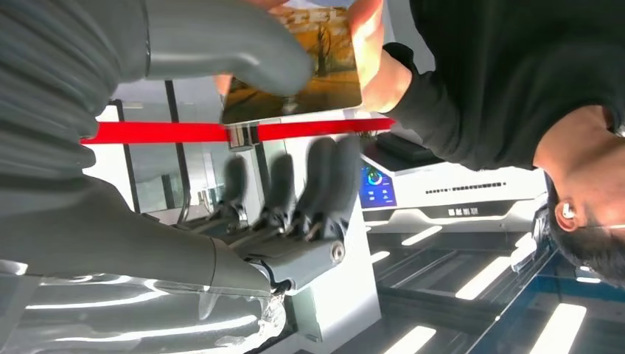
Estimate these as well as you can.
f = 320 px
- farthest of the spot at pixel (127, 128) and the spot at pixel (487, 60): spot at pixel (127, 128)
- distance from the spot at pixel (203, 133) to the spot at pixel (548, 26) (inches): 27.8
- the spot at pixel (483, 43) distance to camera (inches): 21.9
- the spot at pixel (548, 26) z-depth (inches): 20.3
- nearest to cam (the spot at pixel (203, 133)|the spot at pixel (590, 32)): spot at pixel (590, 32)
